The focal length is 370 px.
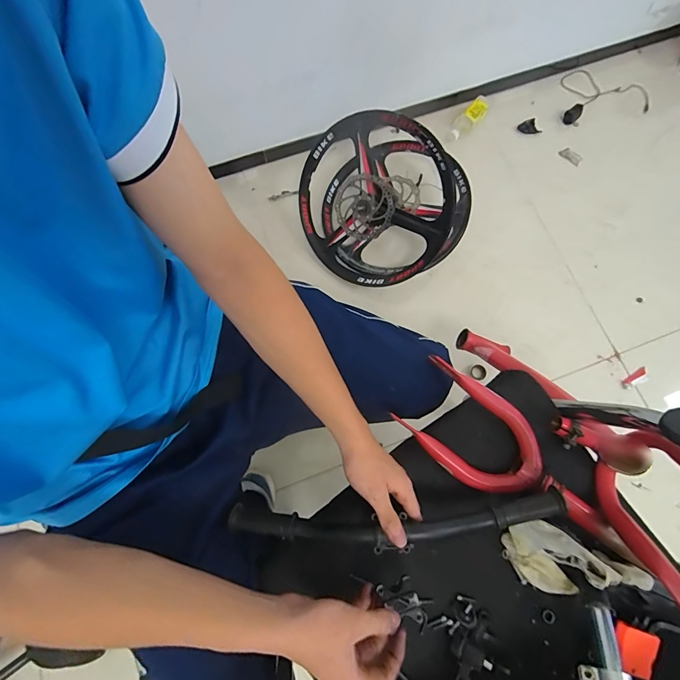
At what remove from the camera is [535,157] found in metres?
1.187

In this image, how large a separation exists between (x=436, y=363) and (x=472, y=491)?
0.173m

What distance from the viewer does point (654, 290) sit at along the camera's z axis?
107.6 cm

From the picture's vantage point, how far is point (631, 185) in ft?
3.834

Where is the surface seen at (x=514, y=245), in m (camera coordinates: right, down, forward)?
(0.537, -0.292, 1.136)

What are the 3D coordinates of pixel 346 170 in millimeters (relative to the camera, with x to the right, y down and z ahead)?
(18, -475, 1035)

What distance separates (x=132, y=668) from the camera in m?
0.819

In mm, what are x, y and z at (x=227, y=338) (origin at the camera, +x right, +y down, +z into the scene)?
(-149, -2, 485)

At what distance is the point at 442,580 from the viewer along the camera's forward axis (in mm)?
470

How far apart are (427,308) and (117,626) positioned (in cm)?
92.7

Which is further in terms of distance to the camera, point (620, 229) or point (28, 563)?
point (620, 229)

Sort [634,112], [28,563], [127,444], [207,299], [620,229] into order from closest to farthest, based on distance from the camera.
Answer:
[28,563], [127,444], [207,299], [620,229], [634,112]

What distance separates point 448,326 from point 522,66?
89.7 centimetres

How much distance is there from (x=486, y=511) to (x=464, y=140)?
115.7 cm

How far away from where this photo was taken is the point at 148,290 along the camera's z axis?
13.98 inches

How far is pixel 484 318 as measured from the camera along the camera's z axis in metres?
1.048

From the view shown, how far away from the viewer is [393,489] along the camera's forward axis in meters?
0.418

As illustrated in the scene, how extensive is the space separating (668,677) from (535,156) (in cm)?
126.8

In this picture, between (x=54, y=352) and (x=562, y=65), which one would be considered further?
(x=562, y=65)

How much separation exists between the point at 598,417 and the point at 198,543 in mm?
549

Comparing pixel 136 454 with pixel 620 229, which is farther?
pixel 620 229

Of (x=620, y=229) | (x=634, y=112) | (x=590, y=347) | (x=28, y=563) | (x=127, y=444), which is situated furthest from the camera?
(x=634, y=112)

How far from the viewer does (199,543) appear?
480 mm
